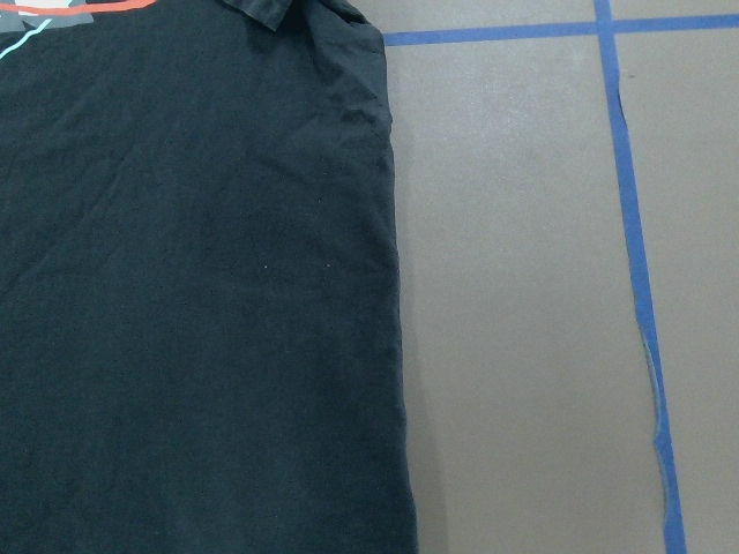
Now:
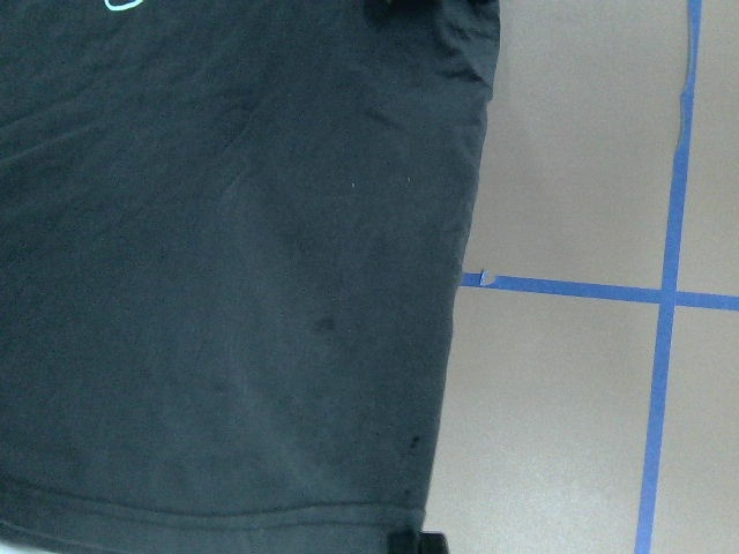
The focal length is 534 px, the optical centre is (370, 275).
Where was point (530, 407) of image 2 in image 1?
out of view
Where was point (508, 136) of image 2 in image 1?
[432, 505]
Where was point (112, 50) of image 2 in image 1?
out of view
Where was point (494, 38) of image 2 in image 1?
[396, 377]
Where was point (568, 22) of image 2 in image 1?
[492, 338]
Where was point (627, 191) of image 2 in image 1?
out of view
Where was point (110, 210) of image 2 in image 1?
out of view
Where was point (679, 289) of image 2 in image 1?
out of view
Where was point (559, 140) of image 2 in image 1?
[503, 507]
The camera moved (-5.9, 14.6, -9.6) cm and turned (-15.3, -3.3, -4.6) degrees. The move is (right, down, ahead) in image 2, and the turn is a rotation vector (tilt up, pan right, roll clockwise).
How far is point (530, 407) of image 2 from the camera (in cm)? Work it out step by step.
In image 1: out of view, so can't triangulate
Estimated depth ≈ 38.4 cm
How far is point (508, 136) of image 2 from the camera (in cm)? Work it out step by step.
In image 1: (432, 505)
Lens distortion: small
Corrected for the turn = (432, 505) rotated by (15.3, 3.3, 4.6) degrees = (446, 356)
Shift in y = 356 - 136 = 220 px
Pixels from centre = 356 - 275 = 81 px
Depth = (focal length * move down - pixels from centre * move ahead) / shift = (534 * 14.6 - 81 * (-9.6)) / 220 = (7796.4 - (-777.6)) / 220 = 8574 / 220 = 39.0 cm
